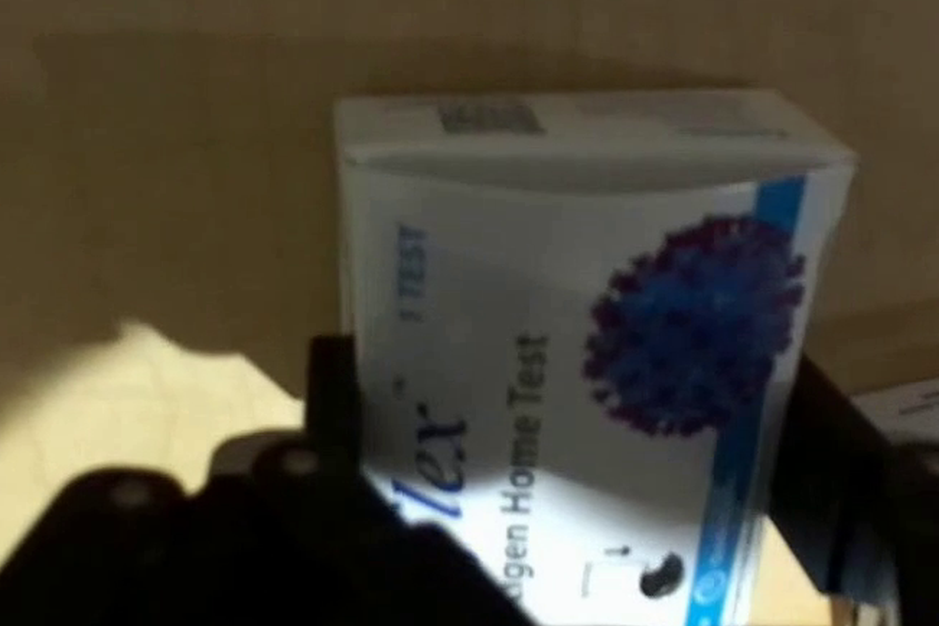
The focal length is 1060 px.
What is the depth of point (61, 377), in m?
0.18
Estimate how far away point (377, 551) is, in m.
0.10
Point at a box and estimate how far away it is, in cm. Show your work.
Location: (592, 230)
Opposite edges: (360, 370), (796, 359)
Apparent size = √((796 − 360)² + (370 − 359)²) = 436 px
Real size ≈ 5.6 cm
Distance = focal length × real size / apparent size = 1060 × 5.6 / 436 = 13.6 cm
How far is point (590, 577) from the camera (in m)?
0.15
